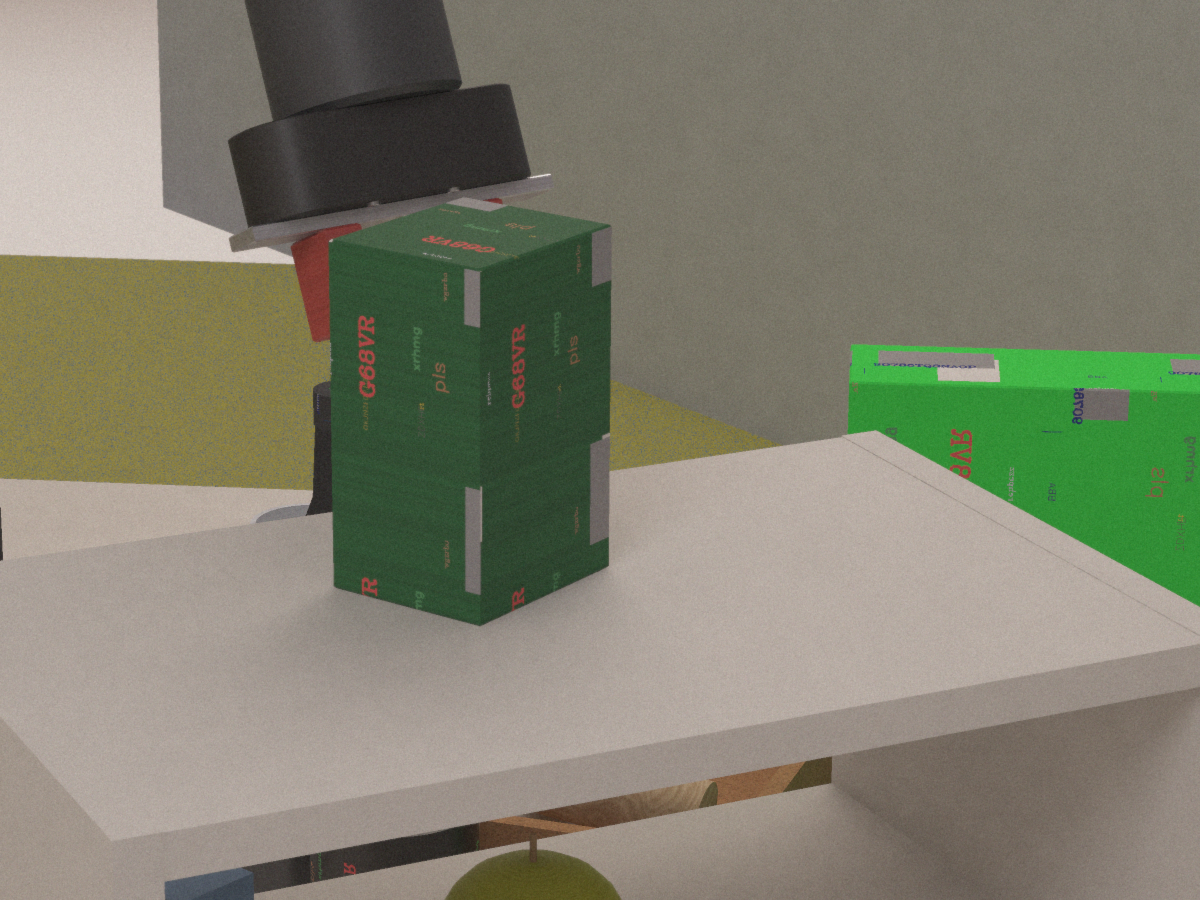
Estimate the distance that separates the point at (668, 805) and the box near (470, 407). Roughly 0.49 meters in a straight line.
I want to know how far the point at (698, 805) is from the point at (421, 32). 0.46 meters or so.
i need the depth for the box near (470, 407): About 1.24 meters from the camera.
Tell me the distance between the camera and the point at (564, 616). Close to 1.27 meters.
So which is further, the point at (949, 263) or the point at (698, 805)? The point at (949, 263) is farther.
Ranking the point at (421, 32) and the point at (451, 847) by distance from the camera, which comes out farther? The point at (451, 847), I'd say.
